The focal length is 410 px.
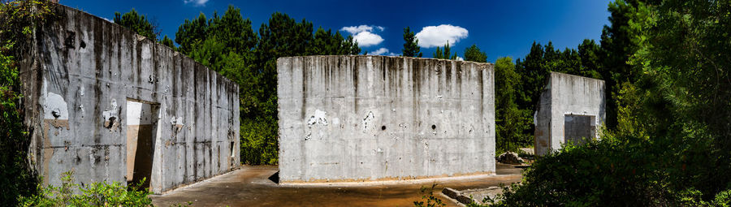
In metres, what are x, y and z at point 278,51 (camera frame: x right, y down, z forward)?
(-5.33, -3.20, 25.19)

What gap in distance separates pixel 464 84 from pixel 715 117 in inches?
269

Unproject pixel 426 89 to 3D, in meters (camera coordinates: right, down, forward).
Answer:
(1.81, -0.41, 12.06)

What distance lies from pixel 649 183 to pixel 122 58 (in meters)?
9.06

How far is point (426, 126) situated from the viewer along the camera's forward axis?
12008mm

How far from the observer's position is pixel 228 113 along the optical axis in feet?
50.4

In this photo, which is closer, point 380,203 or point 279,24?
point 380,203

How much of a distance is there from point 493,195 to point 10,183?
8215 millimetres

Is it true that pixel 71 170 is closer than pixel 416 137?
Yes

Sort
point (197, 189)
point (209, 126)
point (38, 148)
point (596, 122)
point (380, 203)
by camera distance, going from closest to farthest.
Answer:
point (38, 148)
point (380, 203)
point (197, 189)
point (209, 126)
point (596, 122)

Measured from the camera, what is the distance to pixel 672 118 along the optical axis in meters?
9.90

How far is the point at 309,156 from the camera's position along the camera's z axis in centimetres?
1118

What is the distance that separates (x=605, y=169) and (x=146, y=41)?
355 inches

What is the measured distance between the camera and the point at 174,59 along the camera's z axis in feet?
34.2

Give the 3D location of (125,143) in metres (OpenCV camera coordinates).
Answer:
(-4.71, 0.78, 8.02)

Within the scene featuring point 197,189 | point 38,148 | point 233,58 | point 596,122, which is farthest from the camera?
point 233,58

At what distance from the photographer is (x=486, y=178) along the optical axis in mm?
12578

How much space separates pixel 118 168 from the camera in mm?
7766

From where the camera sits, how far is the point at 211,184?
38.1 ft

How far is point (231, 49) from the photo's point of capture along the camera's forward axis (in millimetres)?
26281

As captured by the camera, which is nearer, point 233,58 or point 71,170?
point 71,170

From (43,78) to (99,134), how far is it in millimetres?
1475

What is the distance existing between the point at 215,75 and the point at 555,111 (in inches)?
474
